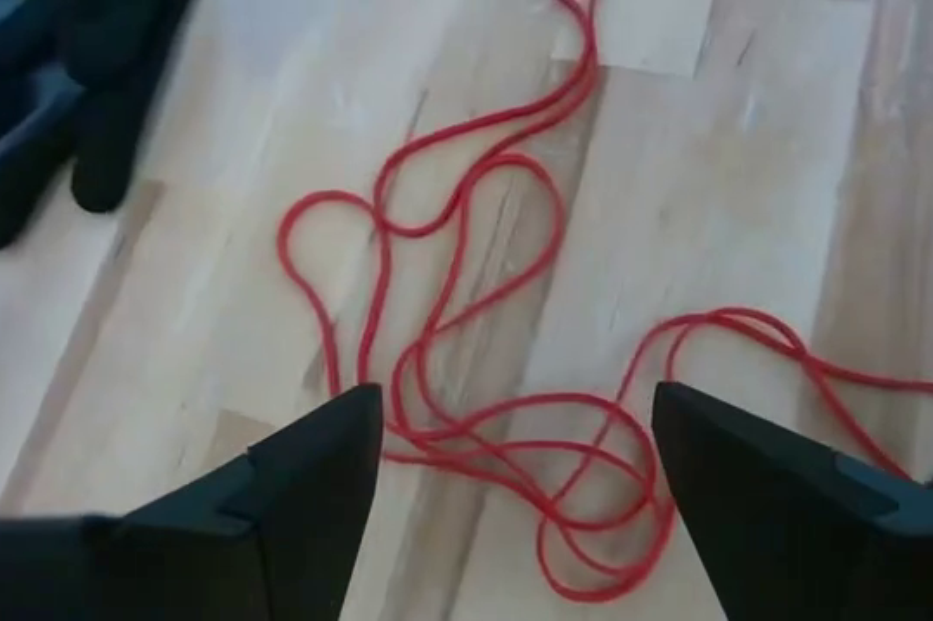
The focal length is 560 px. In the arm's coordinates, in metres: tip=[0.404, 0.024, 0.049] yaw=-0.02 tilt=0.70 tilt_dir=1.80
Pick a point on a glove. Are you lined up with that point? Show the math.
Glove: at (78, 49)
Going straight down, the gripper lands at: (544, 436)
Error right in the image ≈ -0.156 m
Error up in the image ≈ 0.135 m
Image right, in the arm's axes = (cos(yaw), sin(yaw)) = (cos(-0.02), sin(-0.02)) = (1.000, -0.020)
Image up, in the arm's axes = (-sin(yaw), cos(yaw)) = (0.020, 1.000)
Move = error right × image right + error up × image up = -0.156 × (1.000, -0.020) + 0.135 × (0.020, 1.000) = (-0.153, 0.138) m
New position = tip + move = (0.404, 0.024) + (-0.153, 0.138) = (0.251, 0.162) m
Distance to move = √((-0.153)² + 0.138²) = 0.206 m
Lined up (within 0.02 m)? 0.206 ≥ 0.02, so no
